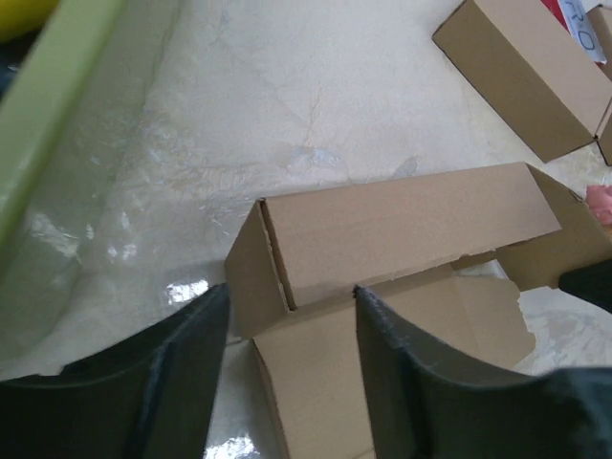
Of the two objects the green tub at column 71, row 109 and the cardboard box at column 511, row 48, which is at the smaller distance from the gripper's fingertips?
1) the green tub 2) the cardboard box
1)

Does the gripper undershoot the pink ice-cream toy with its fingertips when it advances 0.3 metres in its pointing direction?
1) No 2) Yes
1)

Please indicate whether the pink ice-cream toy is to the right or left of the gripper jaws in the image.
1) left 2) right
2)

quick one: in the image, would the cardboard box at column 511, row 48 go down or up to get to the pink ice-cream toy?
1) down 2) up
1)

